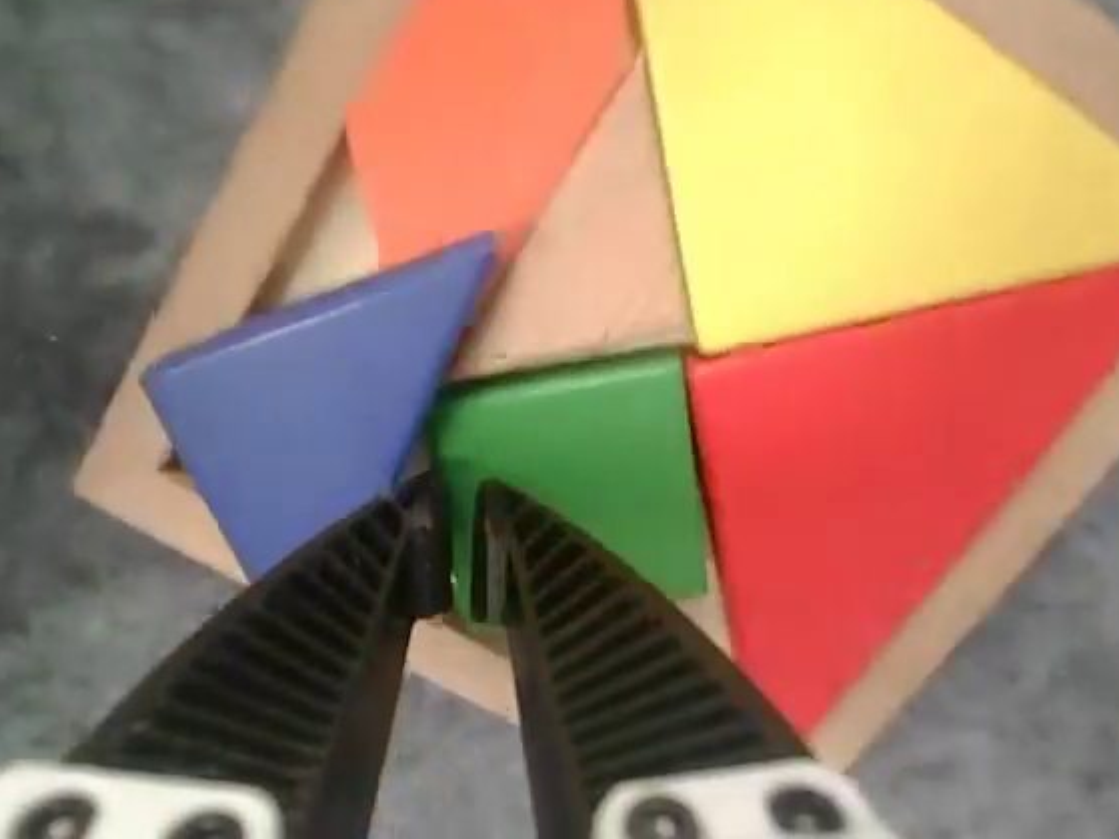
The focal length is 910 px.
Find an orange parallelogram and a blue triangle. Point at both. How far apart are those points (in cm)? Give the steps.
Orange parallelogram: pixel (497, 59), depth: about 11.1 cm
Blue triangle: pixel (309, 407), depth: about 10.9 cm
Gap in the image plane: about 4.8 cm
Depth gap = 11.1 - 10.9 = 0.2 cm
Straight-line distance = sqrt(gap in the image plane^2 + depth gap^2) = sqrt(4.8^2 + 0.2^2) = 4.8 cm
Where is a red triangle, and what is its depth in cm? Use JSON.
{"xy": [867, 459], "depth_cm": 12.0}
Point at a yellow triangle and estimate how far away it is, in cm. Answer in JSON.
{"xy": [827, 119], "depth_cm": 11.0}
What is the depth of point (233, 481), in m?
0.112
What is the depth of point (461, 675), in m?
0.130
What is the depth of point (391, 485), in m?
0.112
